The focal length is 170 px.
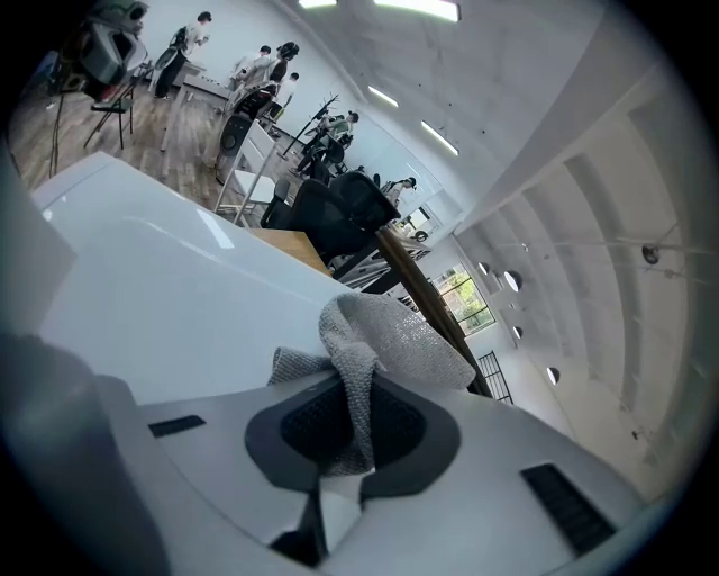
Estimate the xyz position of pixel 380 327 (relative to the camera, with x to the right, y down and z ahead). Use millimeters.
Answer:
(15, 27, 111)

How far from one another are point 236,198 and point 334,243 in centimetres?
148.8

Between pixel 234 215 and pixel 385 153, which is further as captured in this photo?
pixel 385 153

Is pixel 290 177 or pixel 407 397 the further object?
pixel 290 177

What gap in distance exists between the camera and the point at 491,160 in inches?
112.76

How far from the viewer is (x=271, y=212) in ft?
3.35

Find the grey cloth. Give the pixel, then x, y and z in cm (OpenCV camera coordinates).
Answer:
(393, 330), at (2.4, 2.9, 11.0)

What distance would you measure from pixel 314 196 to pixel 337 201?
0.338ft

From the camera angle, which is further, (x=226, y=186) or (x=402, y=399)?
(x=226, y=186)

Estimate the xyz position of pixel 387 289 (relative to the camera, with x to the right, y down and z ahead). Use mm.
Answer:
(118, 11, 672)

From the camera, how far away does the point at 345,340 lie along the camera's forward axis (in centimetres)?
10.2

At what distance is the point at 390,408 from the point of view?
6.4 centimetres

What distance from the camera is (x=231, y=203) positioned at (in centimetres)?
142.4

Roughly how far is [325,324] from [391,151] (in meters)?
6.14

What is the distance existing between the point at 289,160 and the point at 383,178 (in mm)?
2812

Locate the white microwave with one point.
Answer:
[147,281]

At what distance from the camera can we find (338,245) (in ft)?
3.19

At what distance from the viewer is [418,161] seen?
13.752 ft

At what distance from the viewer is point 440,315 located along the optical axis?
1.953ft
